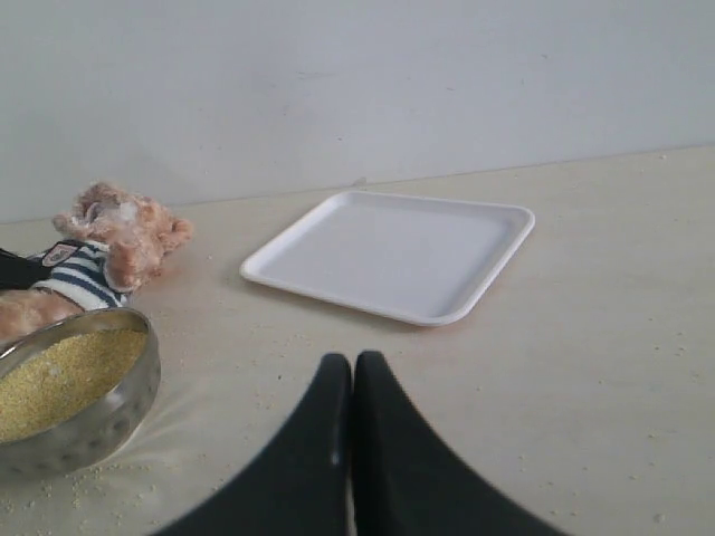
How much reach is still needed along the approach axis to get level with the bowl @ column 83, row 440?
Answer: 187 mm
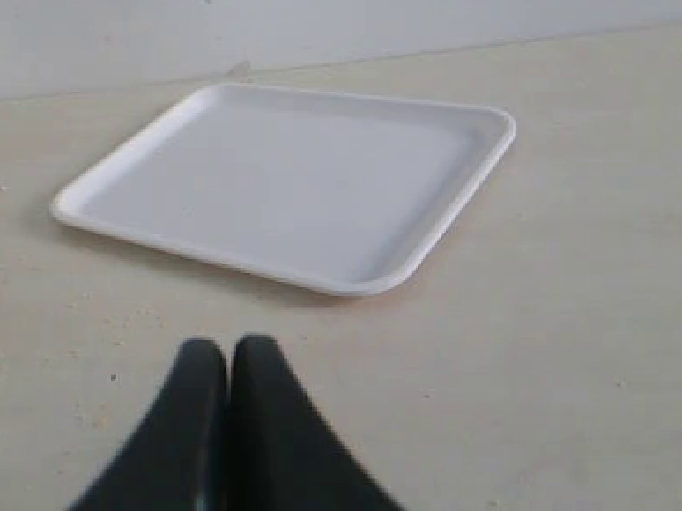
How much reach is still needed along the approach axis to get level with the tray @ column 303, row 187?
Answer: 397 mm
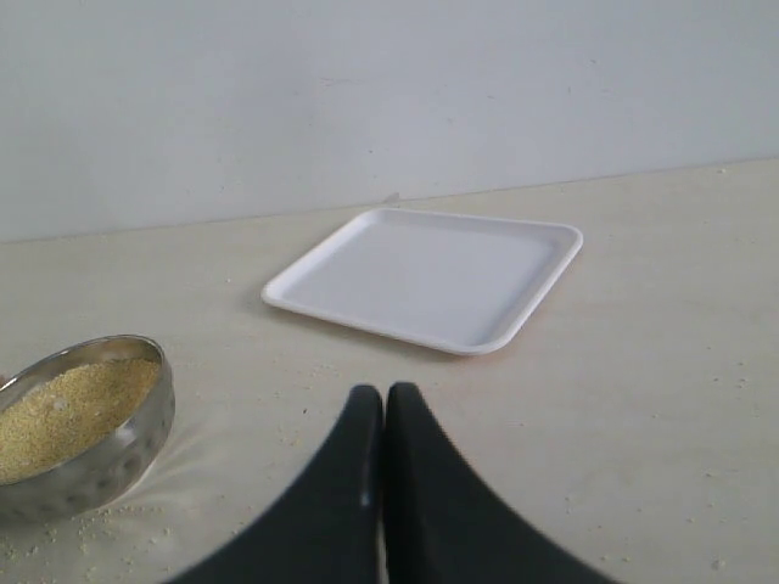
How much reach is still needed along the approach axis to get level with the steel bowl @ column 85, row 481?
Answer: 185 mm
